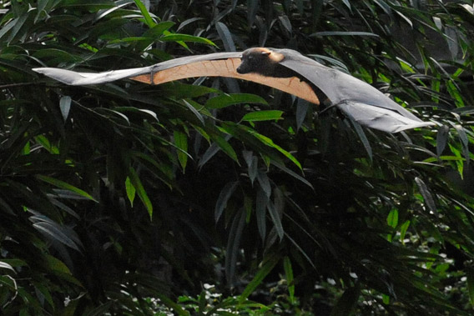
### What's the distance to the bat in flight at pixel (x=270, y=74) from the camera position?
That's 2.62 m.

